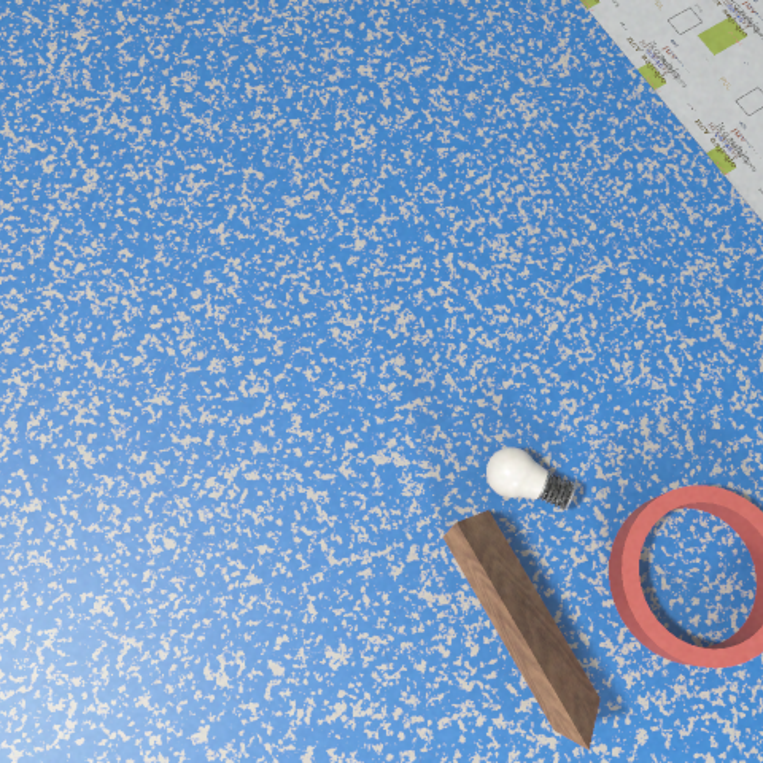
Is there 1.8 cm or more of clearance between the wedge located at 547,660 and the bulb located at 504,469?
No.
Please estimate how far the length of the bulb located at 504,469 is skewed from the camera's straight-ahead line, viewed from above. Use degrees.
71
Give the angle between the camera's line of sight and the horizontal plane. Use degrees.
74
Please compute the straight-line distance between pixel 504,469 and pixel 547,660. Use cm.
10.0
